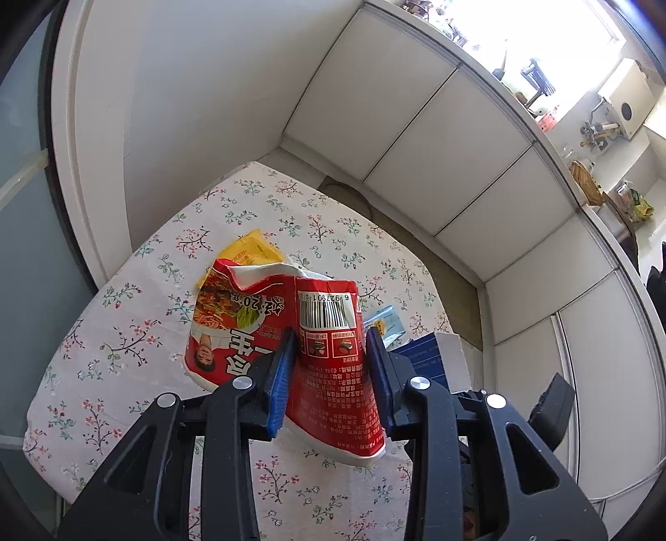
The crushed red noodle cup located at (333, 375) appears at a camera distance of 0.098 m.
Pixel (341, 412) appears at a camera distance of 0.095 m.
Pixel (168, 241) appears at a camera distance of 0.288 m.
